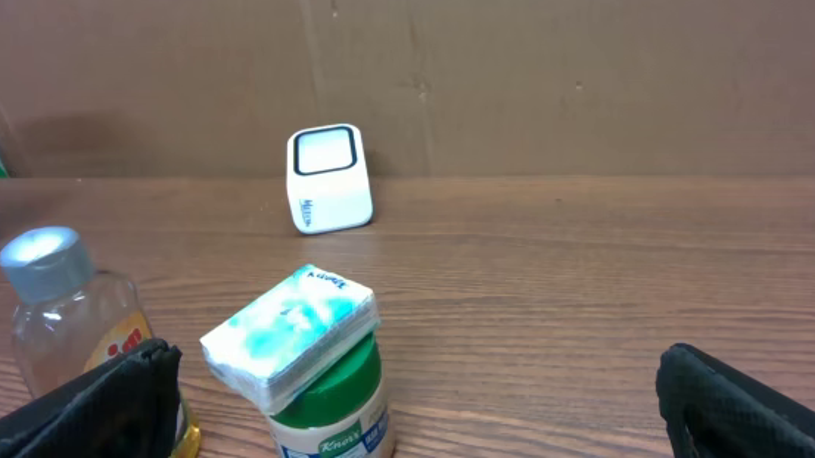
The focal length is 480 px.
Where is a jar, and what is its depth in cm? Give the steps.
Pixel: (332, 423)
Opposite edges: (275, 414), (386, 394)
Span in the image = √((386 - 275)² + (414 - 394)²) = 113 px
Real span ≈ 5.8 cm
Depth = focal length · real span / span in the image = 480 · 5.8 / 113 = 24.6 cm
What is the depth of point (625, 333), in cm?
35.1
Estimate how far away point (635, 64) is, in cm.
53.7
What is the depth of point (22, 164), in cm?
86.0
